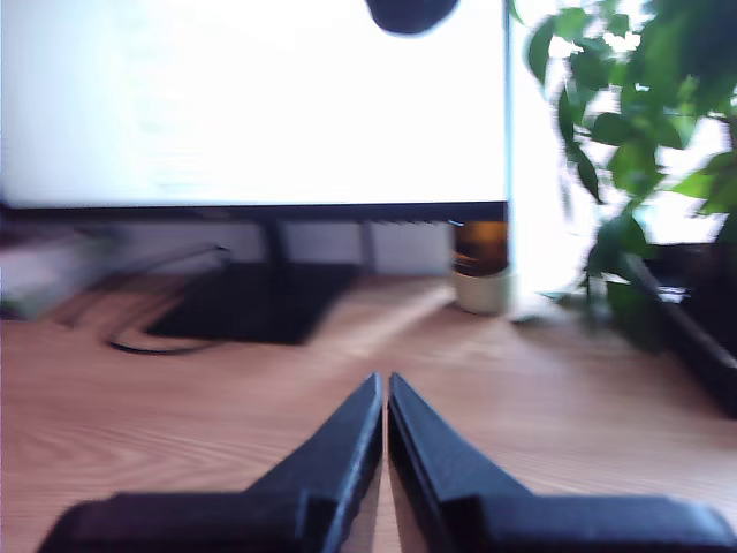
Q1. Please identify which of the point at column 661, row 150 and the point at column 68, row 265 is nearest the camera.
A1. the point at column 661, row 150

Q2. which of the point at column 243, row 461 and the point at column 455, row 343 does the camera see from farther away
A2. the point at column 455, row 343

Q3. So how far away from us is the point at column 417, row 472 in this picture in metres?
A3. 0.087 m

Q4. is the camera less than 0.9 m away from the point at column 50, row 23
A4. yep

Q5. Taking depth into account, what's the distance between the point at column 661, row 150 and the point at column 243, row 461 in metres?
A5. 0.354 m

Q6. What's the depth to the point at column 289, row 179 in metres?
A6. 0.450 m

